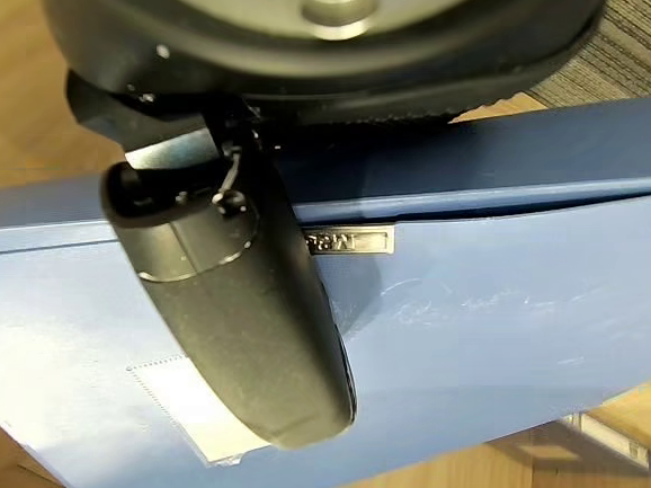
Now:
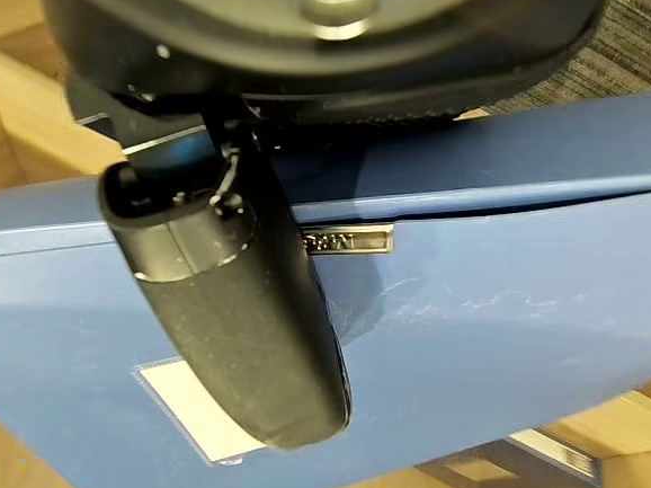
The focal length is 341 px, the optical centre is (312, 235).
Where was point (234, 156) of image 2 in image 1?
on the gripper
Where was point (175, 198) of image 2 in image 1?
on the gripper
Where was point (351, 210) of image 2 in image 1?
moved
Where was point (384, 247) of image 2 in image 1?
moved
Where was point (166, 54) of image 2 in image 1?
on the gripper
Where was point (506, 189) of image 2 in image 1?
moved
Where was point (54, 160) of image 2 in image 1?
hidden
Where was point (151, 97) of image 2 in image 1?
on the gripper
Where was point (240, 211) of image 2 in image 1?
on the gripper
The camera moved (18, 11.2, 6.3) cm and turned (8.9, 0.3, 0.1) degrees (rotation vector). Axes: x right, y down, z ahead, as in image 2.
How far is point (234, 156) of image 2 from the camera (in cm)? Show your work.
Match in image 1: it moves with the camera, so can't triangulate
Depth by eye ≈ 6.4 cm
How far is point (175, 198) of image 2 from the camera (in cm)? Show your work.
Match in image 1: it moves with the camera, so can't triangulate
Depth by eye ≈ 6.1 cm
